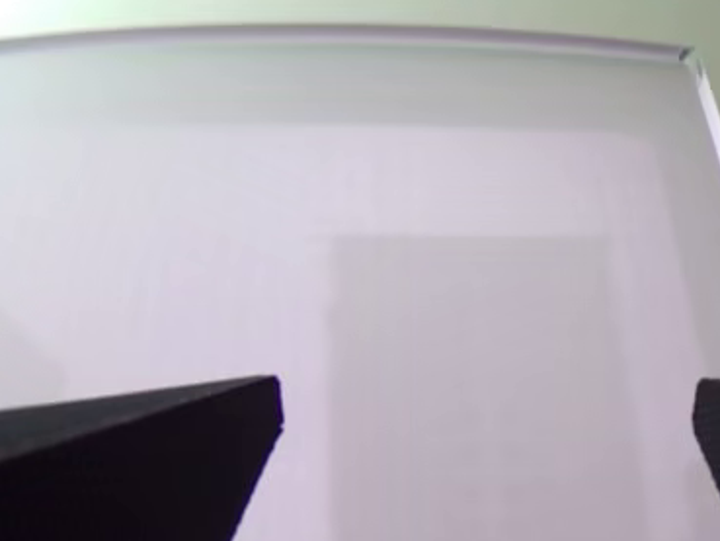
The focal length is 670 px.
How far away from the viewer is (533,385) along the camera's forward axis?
30.67 inches

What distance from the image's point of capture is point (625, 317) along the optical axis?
2.670ft

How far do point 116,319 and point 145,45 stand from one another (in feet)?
1.539

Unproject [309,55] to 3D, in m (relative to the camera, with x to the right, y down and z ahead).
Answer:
(-0.086, -0.330, 1.006)

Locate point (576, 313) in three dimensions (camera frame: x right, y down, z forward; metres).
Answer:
(0.272, 0.056, 0.817)

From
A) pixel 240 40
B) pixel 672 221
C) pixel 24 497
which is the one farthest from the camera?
pixel 240 40

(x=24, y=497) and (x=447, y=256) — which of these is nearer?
(x=24, y=497)

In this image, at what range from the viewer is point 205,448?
8.4 cm

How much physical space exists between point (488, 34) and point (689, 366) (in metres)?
0.596

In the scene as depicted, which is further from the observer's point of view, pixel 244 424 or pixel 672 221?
pixel 672 221

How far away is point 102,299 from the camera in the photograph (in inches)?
32.80

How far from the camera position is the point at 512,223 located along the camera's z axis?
2.869 feet

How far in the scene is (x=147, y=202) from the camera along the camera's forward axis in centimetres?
89.6

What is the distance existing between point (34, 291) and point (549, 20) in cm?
90.6

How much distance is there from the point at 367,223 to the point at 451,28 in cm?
36.7

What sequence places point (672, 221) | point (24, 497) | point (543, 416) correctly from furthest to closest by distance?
point (672, 221) > point (543, 416) > point (24, 497)

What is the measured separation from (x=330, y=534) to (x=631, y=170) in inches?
25.38

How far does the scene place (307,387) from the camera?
2.571 feet

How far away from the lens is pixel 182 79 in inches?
38.96

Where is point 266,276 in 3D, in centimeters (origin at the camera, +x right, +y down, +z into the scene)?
(-11.9, 0.8, 84.6)

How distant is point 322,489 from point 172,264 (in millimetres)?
342

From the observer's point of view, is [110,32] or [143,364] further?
[110,32]

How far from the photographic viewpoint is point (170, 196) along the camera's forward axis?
2.950 feet
